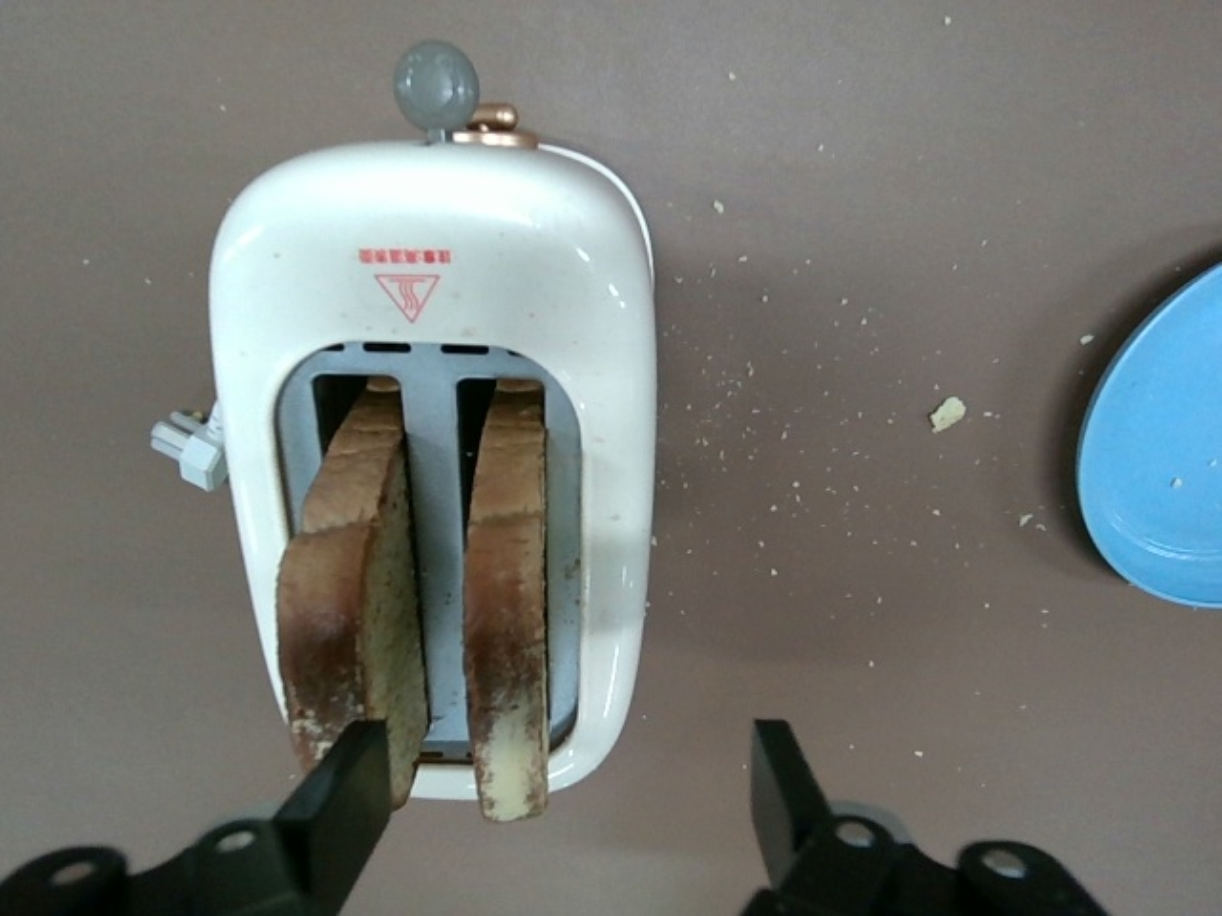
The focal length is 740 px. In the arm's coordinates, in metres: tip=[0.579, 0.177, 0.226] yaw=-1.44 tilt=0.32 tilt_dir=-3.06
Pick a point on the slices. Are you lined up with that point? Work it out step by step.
Slices: pixel (506, 573)
Going straight down, the gripper lands at: (586, 578)
Gap right in the image ≈ -0.015 m
Gap up in the image ≈ 0.032 m
Image right, in the arm's axes = (cos(yaw), sin(yaw)) = (cos(-1.44), sin(-1.44)) = (0.130, -0.991)
Image up, in the arm's axes = (-sin(yaw), cos(yaw)) = (0.991, 0.130)
Move = gap right · image right + gap up · image up = -0.015 · (0.130, -0.991) + 0.032 · (0.991, 0.130) = (0.030, 0.019) m
New position = tip + move = (0.579, 0.177) + (0.030, 0.019) = (0.609, 0.196) m
Distance to move = √(0.030² + 0.019²) = 0.036 m
Lined up (within 0.02 m)? 0.036 ≥ 0.02, so no
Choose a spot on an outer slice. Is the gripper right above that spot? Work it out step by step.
Outer slice: pixel (354, 592)
Going straight down, the gripper lands at: (586, 578)
Gap right in the image ≈ -0.052 m
Gap up in the image ≈ 0.027 m
Image right, in the arm's axes = (cos(yaw), sin(yaw)) = (cos(-1.44), sin(-1.44)) = (0.130, -0.991)
Image up, in the arm's axes = (-sin(yaw), cos(yaw)) = (0.991, 0.130)
Move = gap right · image right + gap up · image up = -0.052 · (0.130, -0.991) + 0.027 · (0.991, 0.130) = (0.020, 0.055) m
New position = tip + move = (0.579, 0.177) + (0.020, 0.055) = (0.599, 0.232) m
Distance to move = √(0.020² + 0.055²) = 0.059 m
Lined up (within 0.02 m)? 0.059 ≥ 0.02, so no
